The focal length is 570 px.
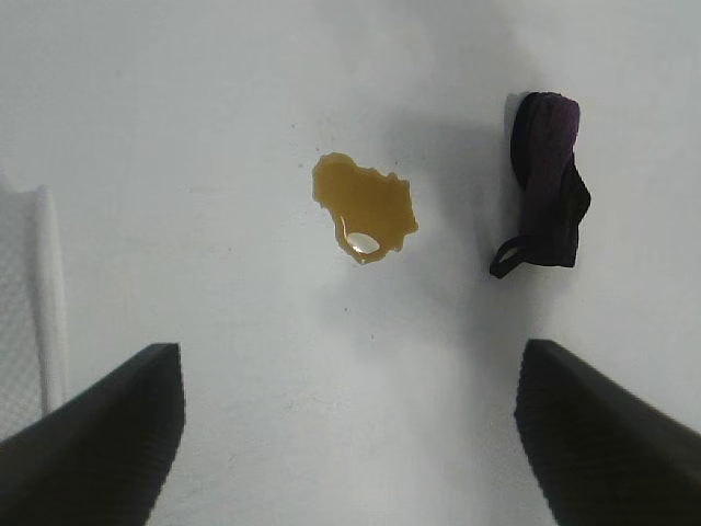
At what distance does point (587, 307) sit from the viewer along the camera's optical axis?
1.410 feet

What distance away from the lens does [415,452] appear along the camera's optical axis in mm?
352

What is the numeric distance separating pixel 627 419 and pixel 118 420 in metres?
0.080

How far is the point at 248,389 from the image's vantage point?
0.295 meters

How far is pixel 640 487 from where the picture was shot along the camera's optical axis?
7.9 centimetres

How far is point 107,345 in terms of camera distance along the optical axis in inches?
10.18

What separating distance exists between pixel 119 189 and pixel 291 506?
0.191 metres

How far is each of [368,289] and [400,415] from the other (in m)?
0.082

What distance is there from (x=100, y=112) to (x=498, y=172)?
24.0cm

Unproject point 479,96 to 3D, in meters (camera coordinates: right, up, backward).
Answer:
(0.078, 0.096, -0.362)

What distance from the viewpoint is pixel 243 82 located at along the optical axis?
0.282m

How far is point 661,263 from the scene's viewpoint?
1.564 feet

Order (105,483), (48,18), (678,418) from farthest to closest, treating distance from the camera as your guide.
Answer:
(678,418) > (48,18) > (105,483)

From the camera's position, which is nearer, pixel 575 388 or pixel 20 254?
pixel 575 388

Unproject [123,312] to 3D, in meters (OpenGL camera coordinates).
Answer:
(-0.107, -0.030, -0.261)

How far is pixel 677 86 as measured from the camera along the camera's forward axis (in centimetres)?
48.0

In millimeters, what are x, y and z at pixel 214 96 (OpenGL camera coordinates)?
(-70, 73, -276)

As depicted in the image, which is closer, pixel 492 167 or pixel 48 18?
pixel 48 18

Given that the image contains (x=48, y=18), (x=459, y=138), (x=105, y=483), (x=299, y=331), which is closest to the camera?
(x=105, y=483)

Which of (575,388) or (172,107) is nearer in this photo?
(575,388)

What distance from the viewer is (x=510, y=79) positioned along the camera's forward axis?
376 mm

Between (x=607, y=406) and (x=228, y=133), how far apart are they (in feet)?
0.758

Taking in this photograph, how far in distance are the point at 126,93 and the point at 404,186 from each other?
157 millimetres
